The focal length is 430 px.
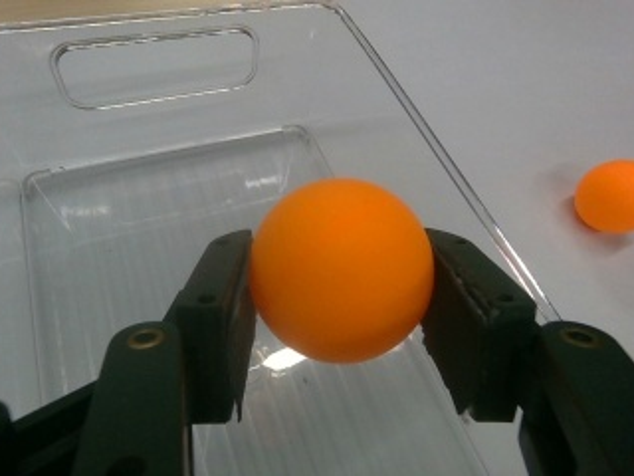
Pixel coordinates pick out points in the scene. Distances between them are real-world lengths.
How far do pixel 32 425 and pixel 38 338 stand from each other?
136 mm

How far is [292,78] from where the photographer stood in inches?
10.85

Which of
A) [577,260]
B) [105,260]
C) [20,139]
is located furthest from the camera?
[577,260]

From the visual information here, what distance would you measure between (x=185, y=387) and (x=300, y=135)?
8.11 inches

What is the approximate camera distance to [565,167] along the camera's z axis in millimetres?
280

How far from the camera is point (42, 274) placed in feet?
0.60

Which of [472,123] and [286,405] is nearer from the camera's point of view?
[286,405]

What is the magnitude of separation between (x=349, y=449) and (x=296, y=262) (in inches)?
5.00

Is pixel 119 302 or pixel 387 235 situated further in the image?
pixel 119 302

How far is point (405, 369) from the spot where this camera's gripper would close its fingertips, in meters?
0.10

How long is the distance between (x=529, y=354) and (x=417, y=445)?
0.12 m

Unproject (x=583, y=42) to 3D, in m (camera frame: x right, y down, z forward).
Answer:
(0.217, -0.160, 0.361)

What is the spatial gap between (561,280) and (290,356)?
0.497ft

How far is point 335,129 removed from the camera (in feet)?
0.85

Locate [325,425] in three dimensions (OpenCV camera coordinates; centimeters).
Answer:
(0.3, 7.6, 17.3)

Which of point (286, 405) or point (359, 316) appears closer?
point (359, 316)

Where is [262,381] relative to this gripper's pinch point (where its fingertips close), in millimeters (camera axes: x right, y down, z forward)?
(-27, 52, 63)

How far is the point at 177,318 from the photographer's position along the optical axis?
0.230 feet

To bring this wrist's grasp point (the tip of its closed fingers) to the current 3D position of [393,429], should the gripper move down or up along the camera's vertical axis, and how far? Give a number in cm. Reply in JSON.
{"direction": "down", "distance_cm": 7.1}

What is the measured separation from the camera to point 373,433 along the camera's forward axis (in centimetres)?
17.5

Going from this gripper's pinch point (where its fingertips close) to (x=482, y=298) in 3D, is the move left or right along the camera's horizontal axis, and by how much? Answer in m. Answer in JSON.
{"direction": "right", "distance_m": 0.021}

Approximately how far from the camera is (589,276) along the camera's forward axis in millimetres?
238

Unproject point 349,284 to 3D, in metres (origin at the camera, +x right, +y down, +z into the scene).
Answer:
(0.005, 0.007, 0.070)

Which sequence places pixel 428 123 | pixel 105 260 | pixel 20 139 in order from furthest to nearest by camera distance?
pixel 428 123, pixel 20 139, pixel 105 260

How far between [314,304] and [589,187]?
0.746ft

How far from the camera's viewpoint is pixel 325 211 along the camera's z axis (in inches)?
2.88

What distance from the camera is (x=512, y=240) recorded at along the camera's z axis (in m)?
0.24
